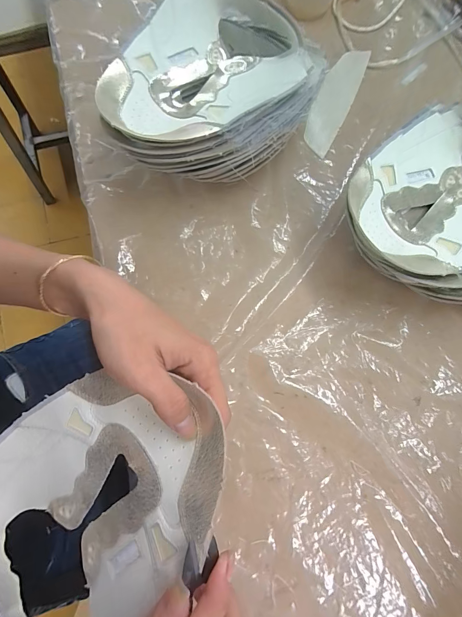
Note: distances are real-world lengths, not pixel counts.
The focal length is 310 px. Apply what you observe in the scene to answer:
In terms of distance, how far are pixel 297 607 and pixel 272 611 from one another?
0.070 ft

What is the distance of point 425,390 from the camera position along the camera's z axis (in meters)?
0.310

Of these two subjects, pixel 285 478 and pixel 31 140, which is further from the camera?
pixel 31 140

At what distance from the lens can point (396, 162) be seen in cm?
30.8

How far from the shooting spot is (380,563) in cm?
27.3

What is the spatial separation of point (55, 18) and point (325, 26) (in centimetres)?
36.7

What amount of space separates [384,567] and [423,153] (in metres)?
0.400

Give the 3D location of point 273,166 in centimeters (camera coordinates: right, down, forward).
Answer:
(5.1, -17.0, 36.7)

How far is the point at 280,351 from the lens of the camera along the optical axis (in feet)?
1.018

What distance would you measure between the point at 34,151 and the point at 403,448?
4.271 feet

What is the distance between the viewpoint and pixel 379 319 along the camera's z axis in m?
0.327

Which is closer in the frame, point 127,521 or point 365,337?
point 127,521

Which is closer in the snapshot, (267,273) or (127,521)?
(127,521)

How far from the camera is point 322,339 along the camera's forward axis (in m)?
0.316

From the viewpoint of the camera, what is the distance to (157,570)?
7.44 inches

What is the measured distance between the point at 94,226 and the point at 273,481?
31.8 cm

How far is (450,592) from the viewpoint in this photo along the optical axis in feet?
0.879

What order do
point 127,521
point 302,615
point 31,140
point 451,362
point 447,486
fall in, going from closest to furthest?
1. point 127,521
2. point 302,615
3. point 447,486
4. point 451,362
5. point 31,140

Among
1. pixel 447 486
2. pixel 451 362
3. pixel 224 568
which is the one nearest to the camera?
pixel 224 568

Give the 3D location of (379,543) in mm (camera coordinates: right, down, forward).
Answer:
(135, 212, 276)

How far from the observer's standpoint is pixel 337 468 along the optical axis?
28.9 centimetres

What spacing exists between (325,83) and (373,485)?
0.461 m

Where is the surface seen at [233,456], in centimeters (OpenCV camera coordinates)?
(0.2, 14.0, 28.9)
